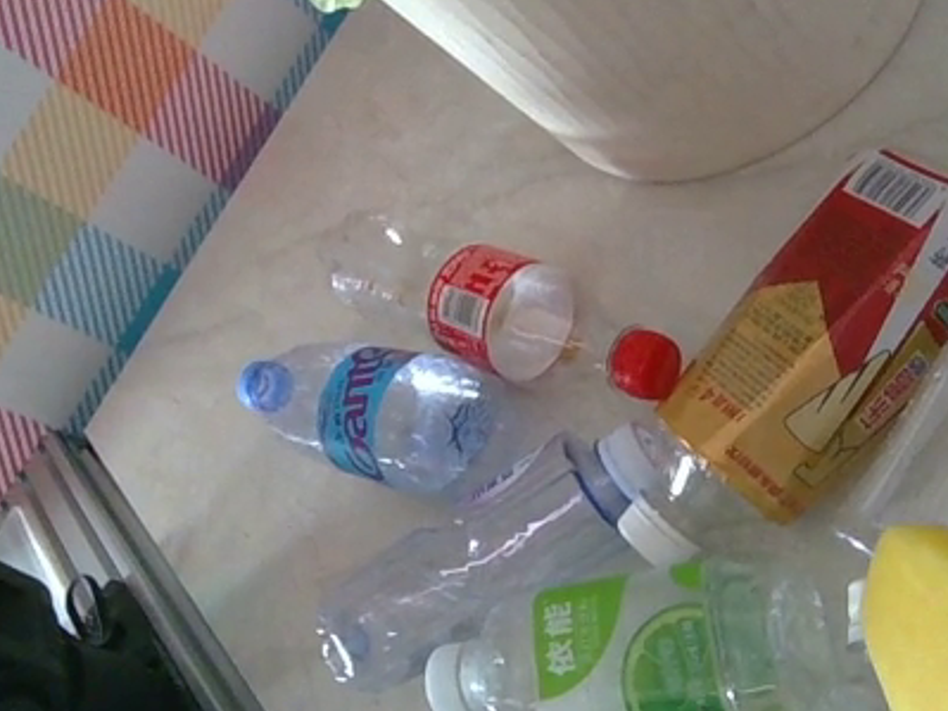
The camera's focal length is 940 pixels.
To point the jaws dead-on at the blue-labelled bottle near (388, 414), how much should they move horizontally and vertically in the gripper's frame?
right: 0.1cm / down: 21.1cm
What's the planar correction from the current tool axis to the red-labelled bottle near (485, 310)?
right: 4.8cm / down: 16.4cm
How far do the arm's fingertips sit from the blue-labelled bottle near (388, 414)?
about 36.8cm
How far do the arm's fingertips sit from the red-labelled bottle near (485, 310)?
about 36.6cm
